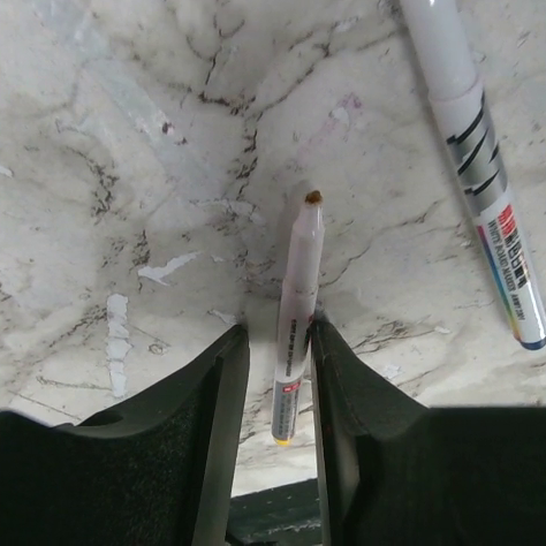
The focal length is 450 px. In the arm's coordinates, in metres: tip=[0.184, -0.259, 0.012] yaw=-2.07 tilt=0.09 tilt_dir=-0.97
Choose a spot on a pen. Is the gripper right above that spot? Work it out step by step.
Pen: pixel (430, 13)
Where the gripper would land: (278, 331)
Offset right in the image ≈ 0.029 m
Offset up in the image ≈ 0.097 m
Image right, in the arm's axes = (cos(yaw), sin(yaw)) = (cos(-2.07), sin(-2.07)) = (-0.479, -0.878)
Image up, in the arm's axes = (-sin(yaw), cos(yaw)) = (0.878, -0.479)
Move = offset right × image right + offset up × image up = 0.029 × (-0.479, -0.878) + 0.097 × (0.878, -0.479) = (0.071, -0.072) m
Target = tip + move = (0.184, -0.259) + (0.071, -0.072) = (0.255, -0.331) m
Length of the move = √(0.071² + (-0.072)²) = 0.101 m
Lined up (within 0.02 m)? 0.101 ≥ 0.02, so no
